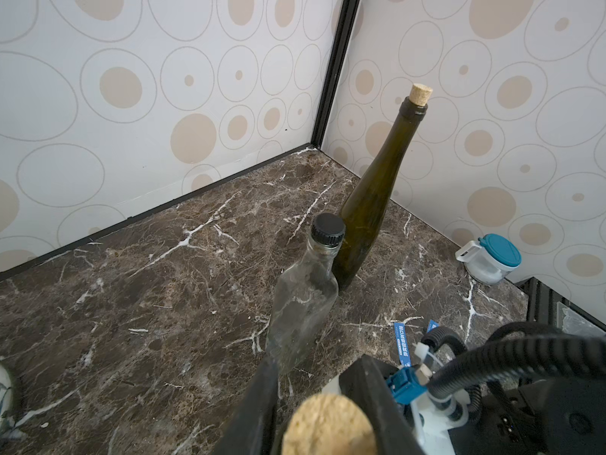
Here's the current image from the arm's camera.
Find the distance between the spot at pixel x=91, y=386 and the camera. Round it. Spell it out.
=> thirty-three centimetres
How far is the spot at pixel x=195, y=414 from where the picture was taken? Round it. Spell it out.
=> thirty-three centimetres
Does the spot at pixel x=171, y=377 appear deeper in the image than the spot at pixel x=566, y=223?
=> no
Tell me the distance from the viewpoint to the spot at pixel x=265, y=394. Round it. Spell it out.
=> seven centimetres
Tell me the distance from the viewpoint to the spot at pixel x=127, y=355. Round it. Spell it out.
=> thirty-six centimetres
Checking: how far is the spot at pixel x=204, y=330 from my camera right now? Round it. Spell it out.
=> forty centimetres
